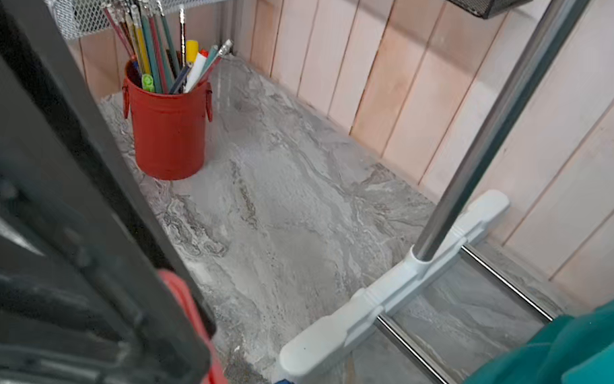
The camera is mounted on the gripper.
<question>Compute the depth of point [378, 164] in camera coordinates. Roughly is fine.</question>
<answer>Somewhere near 0.69 meters.</answer>
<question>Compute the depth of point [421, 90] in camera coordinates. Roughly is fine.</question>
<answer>Somewhere near 0.66 meters.</answer>
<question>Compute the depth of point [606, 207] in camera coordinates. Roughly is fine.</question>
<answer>Somewhere near 0.56 meters.</answer>
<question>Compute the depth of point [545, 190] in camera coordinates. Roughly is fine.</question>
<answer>Somewhere near 0.60 meters.</answer>
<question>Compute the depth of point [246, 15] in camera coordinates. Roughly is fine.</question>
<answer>Somewhere near 0.83 meters.</answer>
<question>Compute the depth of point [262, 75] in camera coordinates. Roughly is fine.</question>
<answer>Somewhere near 0.84 meters.</answer>
